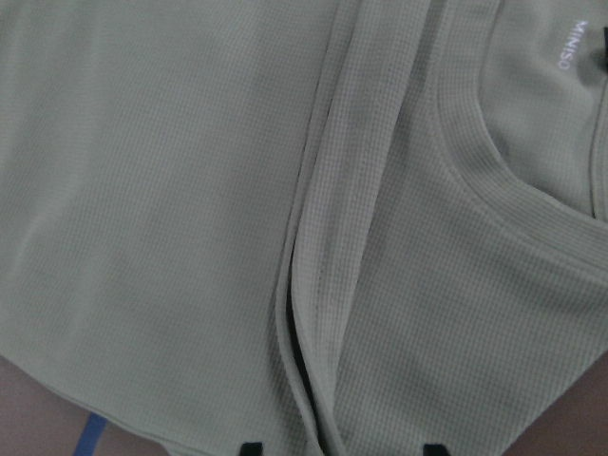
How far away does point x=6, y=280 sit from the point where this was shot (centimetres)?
22.9 centimetres

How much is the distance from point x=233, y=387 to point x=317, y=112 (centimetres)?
13.2 centimetres

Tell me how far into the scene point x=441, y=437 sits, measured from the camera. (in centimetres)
17.7 centimetres

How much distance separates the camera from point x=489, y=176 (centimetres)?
19.1 centimetres

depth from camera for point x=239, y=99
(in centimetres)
22.1 centimetres

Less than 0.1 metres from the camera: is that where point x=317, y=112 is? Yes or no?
no

